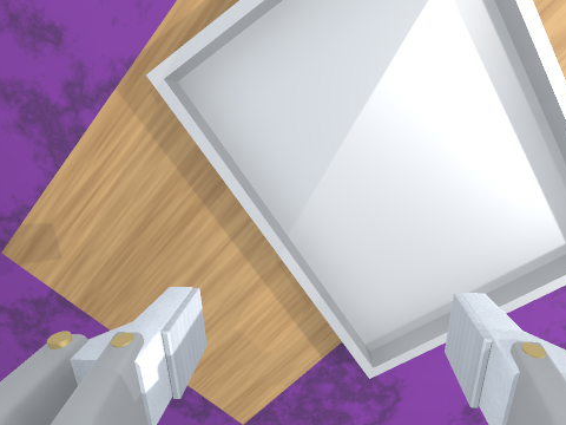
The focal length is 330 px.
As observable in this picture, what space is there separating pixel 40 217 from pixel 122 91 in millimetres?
123

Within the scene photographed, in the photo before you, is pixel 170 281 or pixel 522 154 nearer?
pixel 522 154

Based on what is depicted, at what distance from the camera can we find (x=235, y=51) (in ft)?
0.708

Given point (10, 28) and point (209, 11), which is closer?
point (209, 11)

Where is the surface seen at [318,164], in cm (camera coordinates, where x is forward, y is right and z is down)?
(23.0, 2.6, -3.4)

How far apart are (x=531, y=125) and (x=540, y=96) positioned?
0.062 feet

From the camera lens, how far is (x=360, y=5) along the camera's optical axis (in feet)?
0.647

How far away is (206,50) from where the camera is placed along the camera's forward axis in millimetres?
207

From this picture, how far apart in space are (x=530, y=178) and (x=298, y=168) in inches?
6.41

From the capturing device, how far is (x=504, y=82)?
197 mm

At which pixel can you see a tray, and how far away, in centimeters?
[399, 157], 22.0 centimeters

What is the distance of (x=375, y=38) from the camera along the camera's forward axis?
0.660 feet

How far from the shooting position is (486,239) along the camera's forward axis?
0.748 feet

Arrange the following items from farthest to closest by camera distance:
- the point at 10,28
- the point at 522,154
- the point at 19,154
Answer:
the point at 19,154 > the point at 10,28 > the point at 522,154

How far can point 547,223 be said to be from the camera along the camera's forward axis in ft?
0.716

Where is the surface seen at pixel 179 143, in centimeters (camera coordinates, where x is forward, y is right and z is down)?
(24.3, -7.2, -4.9)

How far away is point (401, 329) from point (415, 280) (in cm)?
4.7

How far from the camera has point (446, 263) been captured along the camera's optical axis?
23.8 cm
